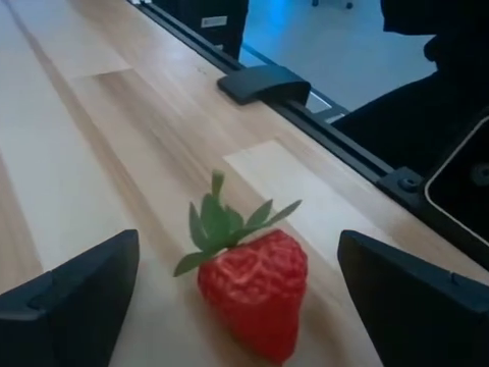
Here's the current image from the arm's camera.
Please report the distance between the fingertips and the strawberry. (Unit: centimetres)
Answer:
roughly 2.6 centimetres
